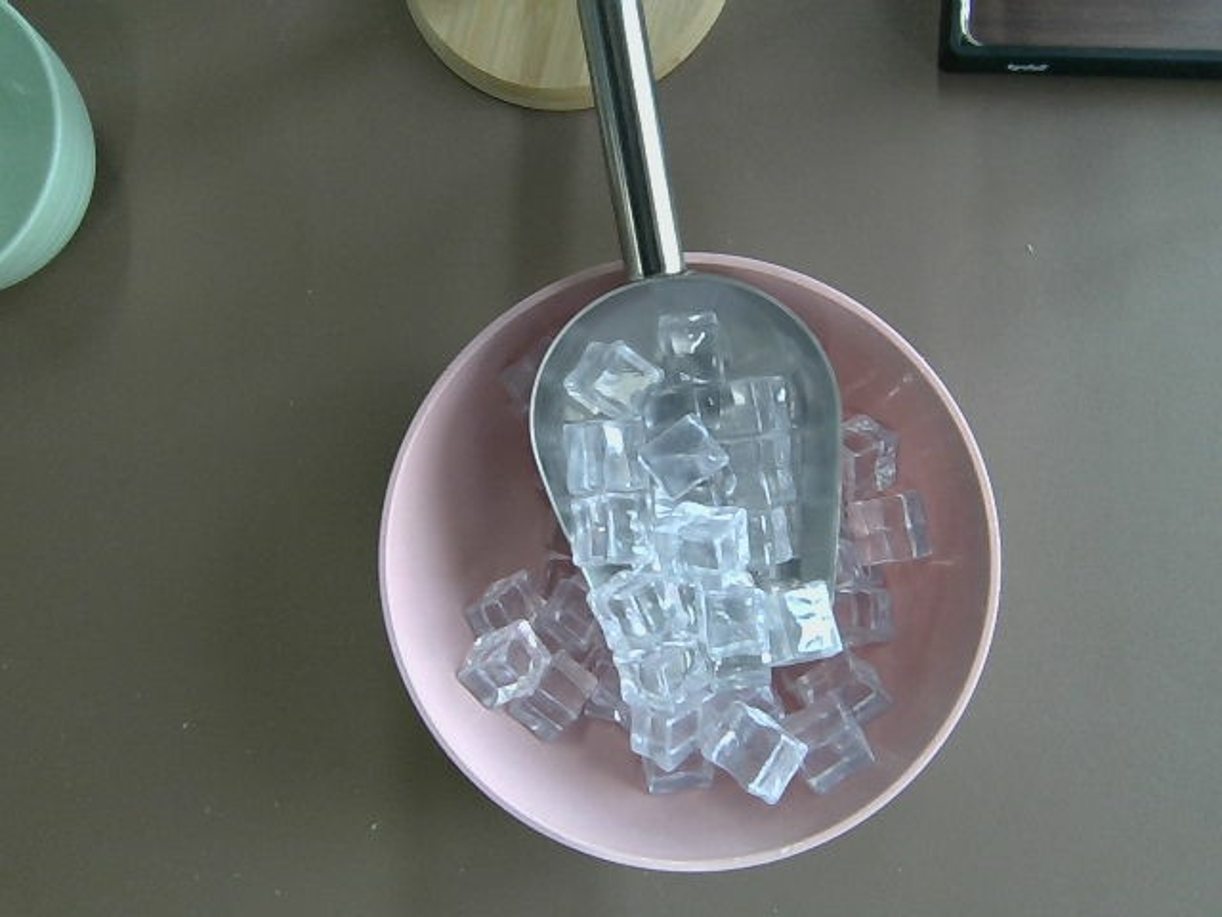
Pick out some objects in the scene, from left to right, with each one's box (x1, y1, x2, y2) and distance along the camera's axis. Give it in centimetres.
1. light green bowl: [0, 0, 95, 288]; 39.5 cm
2. pink bowl: [380, 254, 1001, 871]; 33.5 cm
3. round wooden board: [407, 0, 726, 109]; 37.8 cm
4. clear ice cube: [458, 621, 550, 709]; 31.8 cm
5. clear ice cube: [464, 569, 544, 636]; 34.0 cm
6. clear ice cube: [506, 650, 598, 741]; 32.5 cm
7. metal scoop: [531, 0, 840, 583]; 28.5 cm
8. clear ice cube: [533, 575, 601, 659]; 33.0 cm
9. clear ice cube: [563, 340, 663, 418]; 28.9 cm
10. clear ice cube: [571, 491, 653, 567]; 28.8 cm
11. clear ice cube: [630, 703, 701, 770]; 29.9 cm
12. clear ice cube: [640, 415, 727, 499]; 28.8 cm
13. clear ice cube: [642, 753, 714, 795]; 31.4 cm
14. clear ice cube: [659, 311, 727, 382]; 29.1 cm
15. clear ice cube: [701, 701, 808, 804]; 28.8 cm
16. clear ice cube: [768, 581, 842, 665]; 28.3 cm
17. clear ice cube: [781, 697, 874, 795]; 29.7 cm
18. clear ice cube: [834, 585, 895, 648]; 32.6 cm
19. clear ice cube: [842, 415, 897, 501]; 32.4 cm
20. clear ice cube: [844, 491, 932, 565]; 32.1 cm

